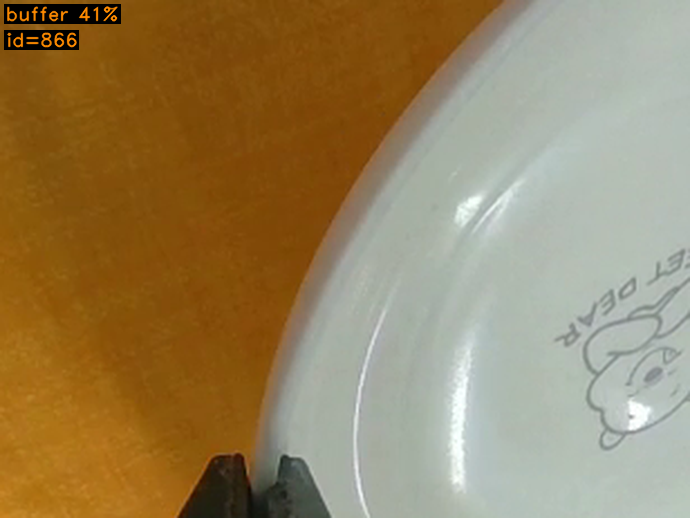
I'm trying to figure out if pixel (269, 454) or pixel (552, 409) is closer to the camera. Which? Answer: pixel (269, 454)
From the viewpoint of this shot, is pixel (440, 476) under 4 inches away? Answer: No.
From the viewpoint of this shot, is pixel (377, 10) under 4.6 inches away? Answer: No.
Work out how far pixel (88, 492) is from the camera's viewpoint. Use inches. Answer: 7.7
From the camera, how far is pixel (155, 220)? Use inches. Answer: 7.4
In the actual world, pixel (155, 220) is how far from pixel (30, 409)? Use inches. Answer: 2.0
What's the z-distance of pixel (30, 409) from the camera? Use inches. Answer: 7.2
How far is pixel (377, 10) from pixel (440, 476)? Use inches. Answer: 4.0
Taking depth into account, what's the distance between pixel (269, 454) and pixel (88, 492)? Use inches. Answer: 3.2
